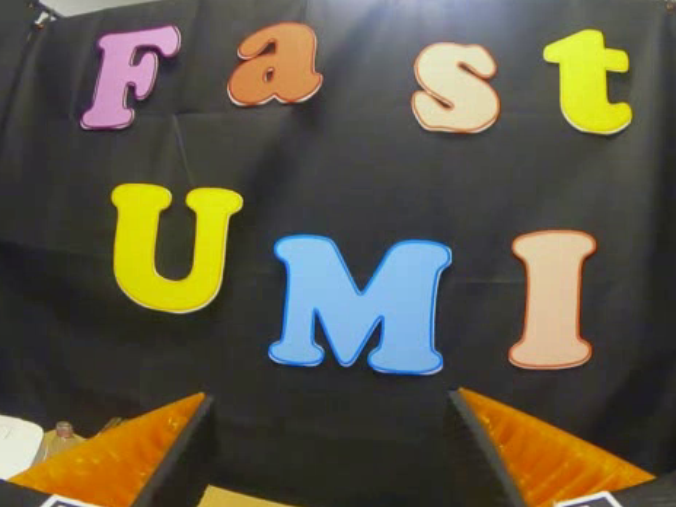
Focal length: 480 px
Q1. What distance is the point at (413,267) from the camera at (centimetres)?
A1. 90.5 cm.

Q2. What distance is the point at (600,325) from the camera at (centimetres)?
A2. 81.1 cm.

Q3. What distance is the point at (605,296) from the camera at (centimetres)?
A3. 81.6 cm.

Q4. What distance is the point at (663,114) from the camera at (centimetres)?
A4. 82.2 cm.

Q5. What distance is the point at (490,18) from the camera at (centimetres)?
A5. 92.2 cm.

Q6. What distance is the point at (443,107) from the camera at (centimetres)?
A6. 91.8 cm.

